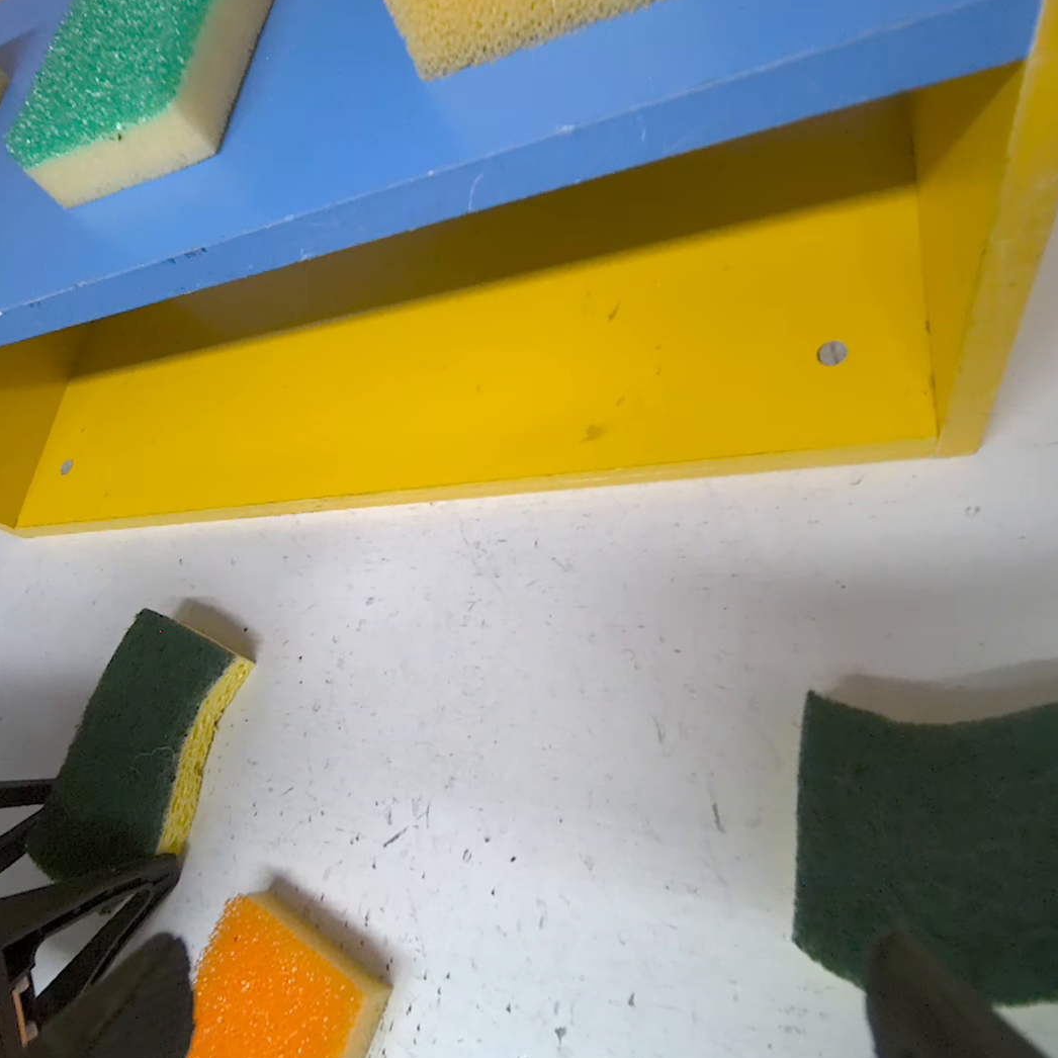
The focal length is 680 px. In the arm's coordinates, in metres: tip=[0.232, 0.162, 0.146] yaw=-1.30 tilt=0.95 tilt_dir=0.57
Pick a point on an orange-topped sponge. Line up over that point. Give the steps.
Orange-topped sponge: pixel (265, 1040)
Where the gripper would land: (696, 929)
Gap right in the picture ≈ -0.145 m
Gap up in the picture ≈ -0.031 m
Picture right, in the arm's axes = (cos(yaw), sin(yaw)) = (cos(-1.30), sin(-1.30)) = (0.267, -0.964)
Picture up, in the arm's axes = (-sin(yaw), cos(yaw)) = (0.964, 0.267)
Move = gap right × picture right + gap up × picture up = -0.145 × (0.267, -0.964) + (-0.031) × (0.964, 0.267) = (-0.069, 0.132) m
Target = tip + move = (0.232, 0.162) + (-0.069, 0.132) = (0.163, 0.294) m
Length of the move = √((-0.069)² + 0.132²) = 0.149 m
Lined up before moving (within 0.02 m)? 0.149 ≥ 0.02, so no
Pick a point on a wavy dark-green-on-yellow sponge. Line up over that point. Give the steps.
Wavy dark-green-on-yellow sponge: pixel (134, 746)
Where the gripper would land: (696, 929)
Gap right in the picture ≈ -0.236 m
Gap up in the picture ≈ 0.069 m
Picture right, in the arm's axes = (cos(yaw), sin(yaw)) = (cos(-1.30), sin(-1.30)) = (0.267, -0.964)
Picture up, in the arm's axes = (-sin(yaw), cos(yaw)) = (0.964, 0.267)
Move = gap right × picture right + gap up × picture up = -0.236 × (0.267, -0.964) + 0.069 × (0.964, 0.267) = (0.004, 0.246) m
Target = tip + move = (0.232, 0.162) + (0.004, 0.246) = (0.236, 0.408) m
Length of the move = √(0.004² + 0.246²) = 0.246 m
Lined up before moving (within 0.02 m)? 0.246 ≥ 0.02, so no
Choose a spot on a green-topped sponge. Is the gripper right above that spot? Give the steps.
Green-topped sponge: pixel (108, 84)
Where the gripper would land: (696, 929)
Gap right in the picture ≈ -0.108 m
Gap up in the picture ≈ 0.200 m
Picture right, in the arm's axes = (cos(yaw), sin(yaw)) = (cos(-1.30), sin(-1.30)) = (0.267, -0.964)
Picture up, in the arm's axes = (-sin(yaw), cos(yaw)) = (0.964, 0.267)
Move = gap right × picture right + gap up × picture up = -0.108 × (0.267, -0.964) + 0.200 × (0.964, 0.267) = (0.164, 0.158) m
Target = tip + move = (0.232, 0.162) + (0.164, 0.158) = (0.396, 0.320) m
Length of the move = √(0.164² + 0.158²) = 0.228 m
Lined up (within 0.02 m)? 0.228 ≥ 0.02, so no
